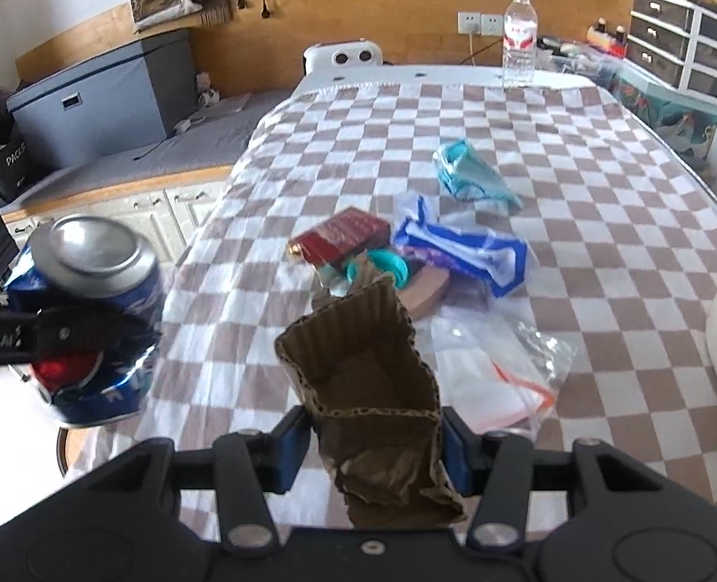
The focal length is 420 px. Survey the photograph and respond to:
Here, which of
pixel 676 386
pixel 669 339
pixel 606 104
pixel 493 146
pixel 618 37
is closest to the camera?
pixel 676 386

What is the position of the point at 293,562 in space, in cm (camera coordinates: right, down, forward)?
(-1.0, 3.8, 4.9)

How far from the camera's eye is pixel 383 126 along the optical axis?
0.602 meters

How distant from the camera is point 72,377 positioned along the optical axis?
16.1 centimetres

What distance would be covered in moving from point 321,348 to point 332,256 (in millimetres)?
227

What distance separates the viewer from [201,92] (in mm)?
1432

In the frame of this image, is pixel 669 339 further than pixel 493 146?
No

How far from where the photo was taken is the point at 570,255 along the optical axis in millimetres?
368

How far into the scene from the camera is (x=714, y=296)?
308 millimetres

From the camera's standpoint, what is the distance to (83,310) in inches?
6.24

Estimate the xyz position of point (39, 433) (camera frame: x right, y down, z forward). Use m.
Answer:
(-1.119, 0.473, 1.080)

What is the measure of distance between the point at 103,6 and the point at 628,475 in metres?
1.984

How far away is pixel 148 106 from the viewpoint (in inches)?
46.27

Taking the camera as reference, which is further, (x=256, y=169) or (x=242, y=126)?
(x=242, y=126)

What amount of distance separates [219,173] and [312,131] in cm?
59.0

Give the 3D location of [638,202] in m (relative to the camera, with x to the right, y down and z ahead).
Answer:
(0.343, -0.114, 0.427)

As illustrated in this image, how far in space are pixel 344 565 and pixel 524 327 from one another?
0.295m

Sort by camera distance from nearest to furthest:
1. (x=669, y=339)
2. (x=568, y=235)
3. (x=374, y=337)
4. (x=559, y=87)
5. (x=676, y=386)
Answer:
(x=374, y=337) → (x=676, y=386) → (x=669, y=339) → (x=568, y=235) → (x=559, y=87)

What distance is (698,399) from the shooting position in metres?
0.239

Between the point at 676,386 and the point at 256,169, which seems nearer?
the point at 676,386

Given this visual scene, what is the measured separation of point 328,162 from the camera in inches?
21.06

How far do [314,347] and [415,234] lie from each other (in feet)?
0.701

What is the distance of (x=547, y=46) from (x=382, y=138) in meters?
1.024
